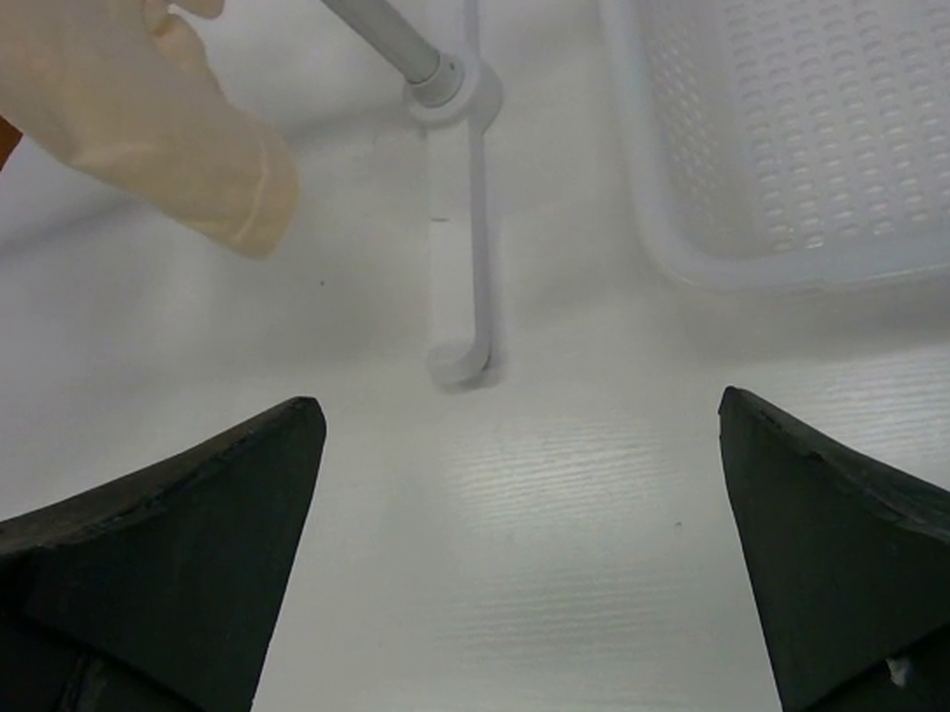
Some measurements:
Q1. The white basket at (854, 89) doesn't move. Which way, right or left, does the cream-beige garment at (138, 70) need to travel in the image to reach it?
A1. Right

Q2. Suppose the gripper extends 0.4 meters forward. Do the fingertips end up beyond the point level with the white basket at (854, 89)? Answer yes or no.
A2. Yes

